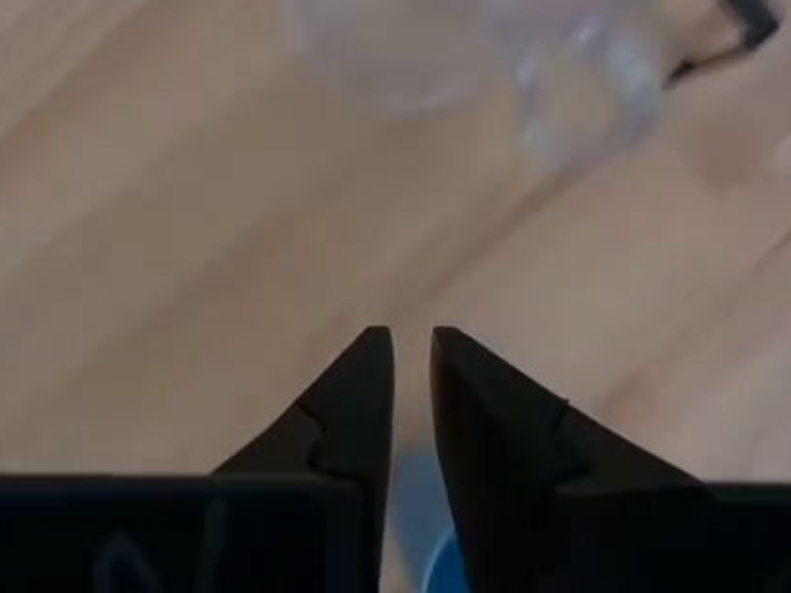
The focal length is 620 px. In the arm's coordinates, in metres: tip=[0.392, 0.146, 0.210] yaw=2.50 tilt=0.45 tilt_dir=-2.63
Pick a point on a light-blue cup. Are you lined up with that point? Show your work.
Light-blue cup: pixel (408, 477)
Where the gripper would land: (348, 334)
Error right in the image ~ 0.058 m
Error up in the image ~ -0.086 m
Image right, in the arm's axes = (cos(yaw), sin(yaw)) = (cos(2.50), sin(2.50)) = (-0.801, 0.598)
Image up, in the arm's axes = (-sin(yaw), cos(yaw)) = (-0.598, -0.801)
Move = error right * image right + error up * image up = 0.058 * (-0.801, 0.598) + (-0.086) * (-0.598, -0.801) = (0.005, 0.104) m
New position = tip + move = (0.392, 0.146) + (0.005, 0.104) = (0.397, 0.250) m
Length of the move = sqrt(0.005**2 + 0.104**2) = 0.104 m
Lined up (within 0.02 m)? 0.104 >= 0.02, so no
